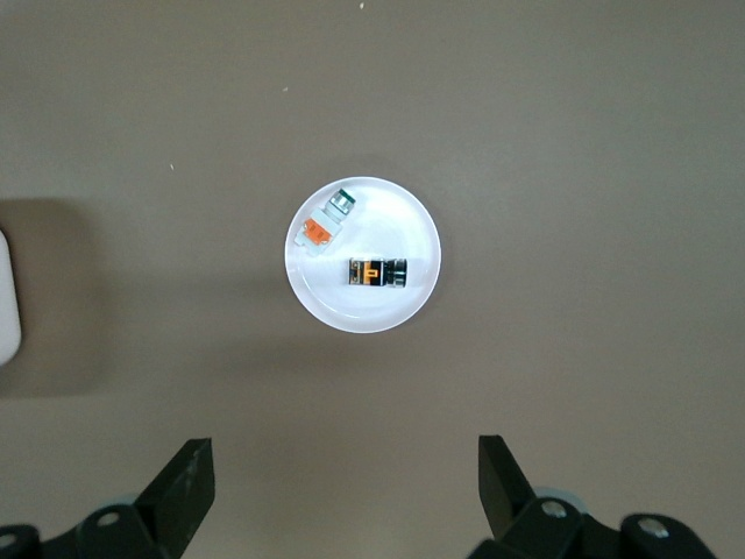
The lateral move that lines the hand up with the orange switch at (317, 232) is 5 cm left.
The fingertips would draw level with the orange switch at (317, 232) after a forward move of 37 cm.
